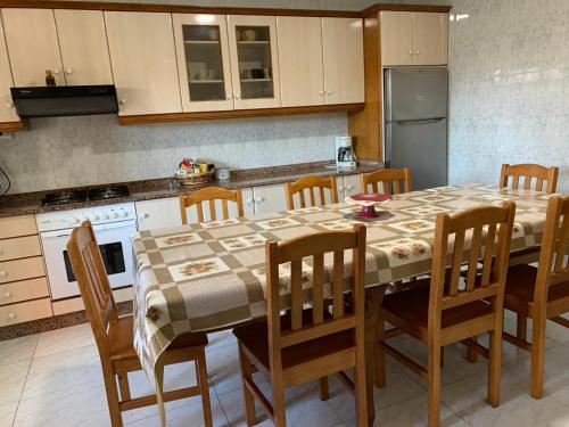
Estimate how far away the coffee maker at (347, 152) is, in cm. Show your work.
Edges: (346, 135), (346, 169)
Physical size ≈ 30.5 cm
Size in pixels = 169 - 135 = 34 px
Focal length ≈ 430 px
Distance = focal length * physical size / size in pixels = 430 * 30.5 / 34 = 385.7 cm
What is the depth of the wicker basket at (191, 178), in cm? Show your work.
Edges: (175, 177), (213, 176)
Physical size ≈ 30.3 cm
Size in pixels = sqrt((213 - 175)^2 + (177 - 176)^2) = 38 px
Distance = focal length * physical size / size in pixels = 430 * 30.3 / 38 = 342.9 cm
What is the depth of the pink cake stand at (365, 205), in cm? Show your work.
Edges: (347, 199), (390, 198)
Physical size ≈ 20.7 cm
Size in pixels = sqrt((390 - 347)^2 + (199 - 198)^2) = 43 px
Distance = focal length * physical size / size in pixels = 430 * 20.7 / 43 = 207.0 cm
